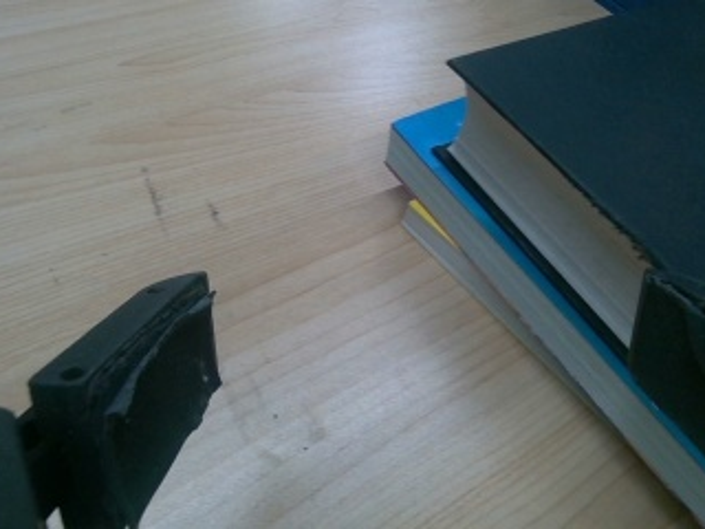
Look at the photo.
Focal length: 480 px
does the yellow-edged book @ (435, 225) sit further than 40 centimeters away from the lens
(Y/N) N
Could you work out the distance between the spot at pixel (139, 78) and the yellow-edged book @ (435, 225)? 17.6 centimeters
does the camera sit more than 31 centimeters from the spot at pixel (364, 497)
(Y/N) N
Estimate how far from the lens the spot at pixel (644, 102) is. Close to 14.6 centimeters.
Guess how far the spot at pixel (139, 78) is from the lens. I'd say 25.1 centimeters.
